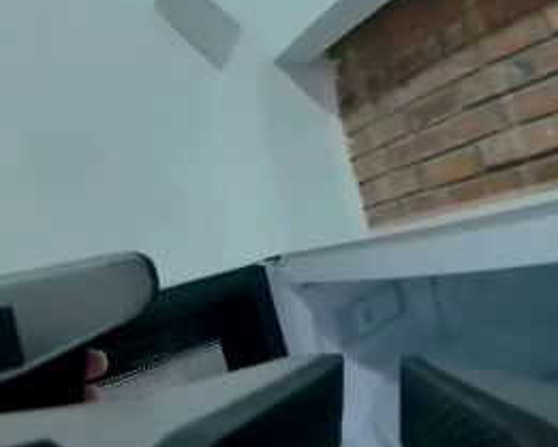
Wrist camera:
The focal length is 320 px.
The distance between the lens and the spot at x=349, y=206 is 69.0 centimeters.
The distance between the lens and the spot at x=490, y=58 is 40.5 centimeters.
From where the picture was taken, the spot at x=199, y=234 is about 68.6 centimeters away.
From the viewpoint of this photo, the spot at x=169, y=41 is 71.3 centimeters away.
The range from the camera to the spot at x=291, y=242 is 61.2 centimeters.
